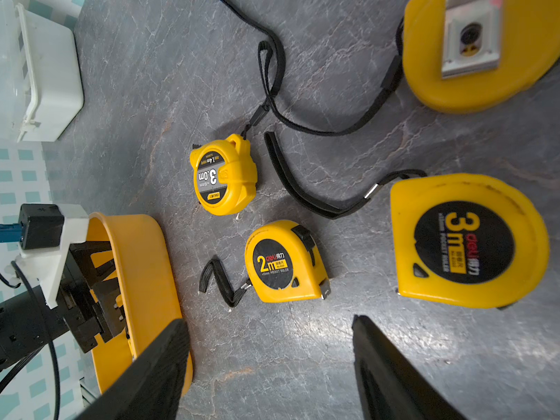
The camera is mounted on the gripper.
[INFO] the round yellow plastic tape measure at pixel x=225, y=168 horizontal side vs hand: left
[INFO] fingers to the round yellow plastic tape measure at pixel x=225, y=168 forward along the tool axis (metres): 0.11
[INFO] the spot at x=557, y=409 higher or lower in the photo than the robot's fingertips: lower
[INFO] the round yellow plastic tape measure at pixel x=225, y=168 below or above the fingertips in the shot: above
